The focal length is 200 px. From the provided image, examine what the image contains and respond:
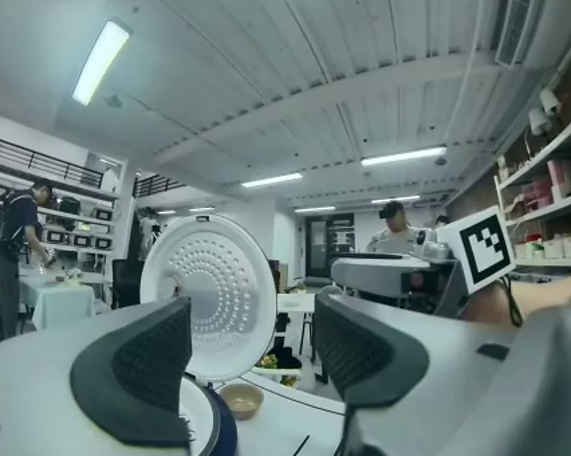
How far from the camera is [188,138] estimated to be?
8.870 feet

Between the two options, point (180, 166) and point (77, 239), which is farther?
point (180, 166)

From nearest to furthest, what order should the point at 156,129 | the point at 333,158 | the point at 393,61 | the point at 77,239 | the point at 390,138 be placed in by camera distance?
the point at 393,61 < the point at 77,239 < the point at 156,129 < the point at 390,138 < the point at 333,158

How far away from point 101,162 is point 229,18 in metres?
8.69

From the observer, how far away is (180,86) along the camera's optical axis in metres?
1.67

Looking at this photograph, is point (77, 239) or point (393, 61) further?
point (77, 239)

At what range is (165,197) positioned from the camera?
16.424 ft

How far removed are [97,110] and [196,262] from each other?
3.14 meters

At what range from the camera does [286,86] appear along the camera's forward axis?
1839mm

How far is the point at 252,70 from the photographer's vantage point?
62.60 inches

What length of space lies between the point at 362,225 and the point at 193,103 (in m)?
5.08

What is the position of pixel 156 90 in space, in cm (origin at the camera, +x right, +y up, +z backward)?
(-141.7, 152.3, -164.9)

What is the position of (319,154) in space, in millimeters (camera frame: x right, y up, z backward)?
(621, 1270, -3403)

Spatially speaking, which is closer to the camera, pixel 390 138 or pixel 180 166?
pixel 390 138

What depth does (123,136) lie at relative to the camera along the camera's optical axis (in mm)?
2420

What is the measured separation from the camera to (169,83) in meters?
1.60

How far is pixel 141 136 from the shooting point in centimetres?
249.2

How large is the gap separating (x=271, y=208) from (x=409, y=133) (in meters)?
3.50

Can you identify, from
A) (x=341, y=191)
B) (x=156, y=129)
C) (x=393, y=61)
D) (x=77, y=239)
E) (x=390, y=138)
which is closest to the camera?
(x=393, y=61)

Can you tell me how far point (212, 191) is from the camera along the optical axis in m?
4.54

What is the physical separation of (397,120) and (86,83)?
3.54 meters

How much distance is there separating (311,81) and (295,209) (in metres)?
4.00

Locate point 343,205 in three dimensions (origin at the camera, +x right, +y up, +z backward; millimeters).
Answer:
(1591, 582, -5445)
